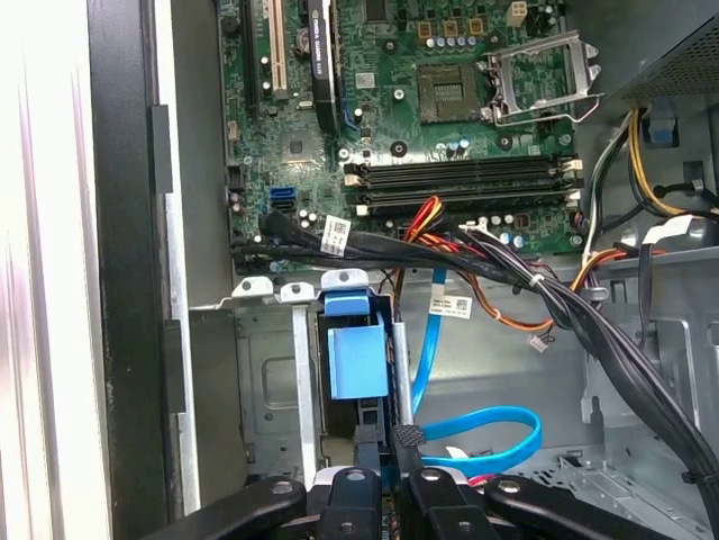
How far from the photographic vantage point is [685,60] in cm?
23.9

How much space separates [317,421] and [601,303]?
0.21 m

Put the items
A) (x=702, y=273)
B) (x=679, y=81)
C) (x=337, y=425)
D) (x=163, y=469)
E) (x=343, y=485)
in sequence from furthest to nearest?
(x=679, y=81) > (x=702, y=273) > (x=337, y=425) > (x=163, y=469) > (x=343, y=485)

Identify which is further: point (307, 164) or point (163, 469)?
point (307, 164)

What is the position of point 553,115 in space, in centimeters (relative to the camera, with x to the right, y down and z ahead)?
(13.3, -10.8, 30.1)

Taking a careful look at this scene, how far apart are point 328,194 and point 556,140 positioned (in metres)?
0.17

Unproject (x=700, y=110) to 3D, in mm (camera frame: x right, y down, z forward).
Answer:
(246, -117, 316)

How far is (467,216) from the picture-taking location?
30.3 cm

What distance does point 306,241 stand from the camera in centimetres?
24.3

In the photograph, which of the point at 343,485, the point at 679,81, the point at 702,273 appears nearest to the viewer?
the point at 343,485

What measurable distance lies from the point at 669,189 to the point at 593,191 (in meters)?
0.06

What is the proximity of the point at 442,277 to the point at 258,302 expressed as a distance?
0.12m

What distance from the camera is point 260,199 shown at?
0.31 metres

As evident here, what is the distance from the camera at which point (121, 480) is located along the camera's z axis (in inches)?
5.67

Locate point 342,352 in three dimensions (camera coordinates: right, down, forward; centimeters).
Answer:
(-0.5, 2.8, 16.4)

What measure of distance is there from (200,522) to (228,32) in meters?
0.31

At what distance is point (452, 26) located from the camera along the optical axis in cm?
30.9

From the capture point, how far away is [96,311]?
32.0cm

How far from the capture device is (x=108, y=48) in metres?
0.15

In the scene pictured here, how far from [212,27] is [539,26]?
0.23 m

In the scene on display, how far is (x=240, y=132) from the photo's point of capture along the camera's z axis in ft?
1.01

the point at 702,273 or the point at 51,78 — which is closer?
the point at 702,273

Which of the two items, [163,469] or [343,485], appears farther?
[163,469]
